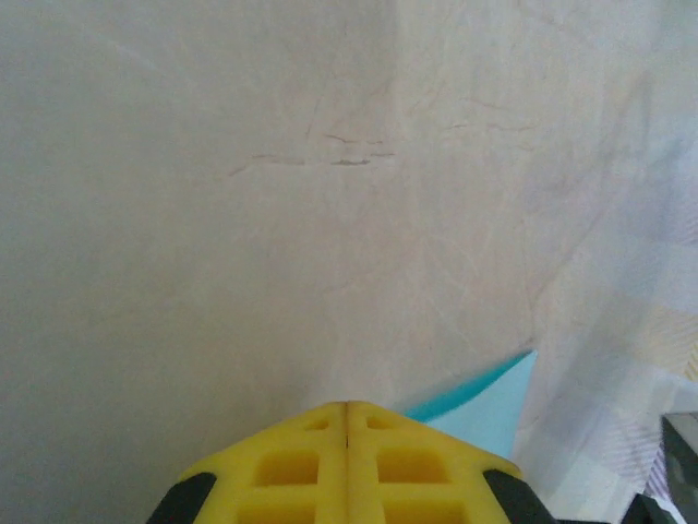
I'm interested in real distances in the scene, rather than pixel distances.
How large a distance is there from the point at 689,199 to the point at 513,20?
281 millimetres

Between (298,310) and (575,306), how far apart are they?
0.16 m

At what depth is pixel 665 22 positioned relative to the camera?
0.615 ft

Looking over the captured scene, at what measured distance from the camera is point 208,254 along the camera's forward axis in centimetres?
7.3

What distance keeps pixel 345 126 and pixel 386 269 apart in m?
0.04

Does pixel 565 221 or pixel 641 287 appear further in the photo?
pixel 641 287

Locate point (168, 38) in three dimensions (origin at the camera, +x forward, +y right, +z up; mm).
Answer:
(61, -25, 32)

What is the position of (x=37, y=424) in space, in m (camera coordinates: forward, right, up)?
(0.062, -0.045, -0.024)

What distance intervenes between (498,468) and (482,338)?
3.43 inches

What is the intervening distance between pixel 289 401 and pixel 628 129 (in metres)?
0.19

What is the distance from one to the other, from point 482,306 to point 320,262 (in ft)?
0.24

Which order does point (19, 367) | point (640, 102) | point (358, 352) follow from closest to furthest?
point (19, 367), point (358, 352), point (640, 102)

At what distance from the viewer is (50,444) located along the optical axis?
64 millimetres

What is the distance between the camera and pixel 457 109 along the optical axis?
0.352 feet

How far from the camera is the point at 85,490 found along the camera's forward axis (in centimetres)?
6.9

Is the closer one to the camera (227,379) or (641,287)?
(227,379)

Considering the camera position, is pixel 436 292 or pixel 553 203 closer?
pixel 436 292

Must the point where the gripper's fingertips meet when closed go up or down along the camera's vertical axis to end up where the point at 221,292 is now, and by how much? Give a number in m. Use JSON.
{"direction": "up", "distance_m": 0.030}

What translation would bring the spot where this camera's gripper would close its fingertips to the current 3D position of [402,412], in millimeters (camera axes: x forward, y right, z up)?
(33, 17, -9)

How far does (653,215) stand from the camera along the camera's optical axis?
25.4 centimetres

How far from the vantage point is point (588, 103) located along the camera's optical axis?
15.6cm

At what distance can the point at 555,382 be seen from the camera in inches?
8.28

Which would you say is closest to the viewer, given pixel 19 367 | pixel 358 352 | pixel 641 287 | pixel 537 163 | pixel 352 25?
pixel 19 367

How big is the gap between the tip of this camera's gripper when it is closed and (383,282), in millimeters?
34

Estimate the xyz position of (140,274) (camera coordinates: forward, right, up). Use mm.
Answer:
(67, -32, -2)

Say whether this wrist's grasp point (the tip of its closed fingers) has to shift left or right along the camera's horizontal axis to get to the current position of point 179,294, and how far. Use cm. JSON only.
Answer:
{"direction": "left", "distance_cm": 2.8}

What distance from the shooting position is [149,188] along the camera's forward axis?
0.06 meters
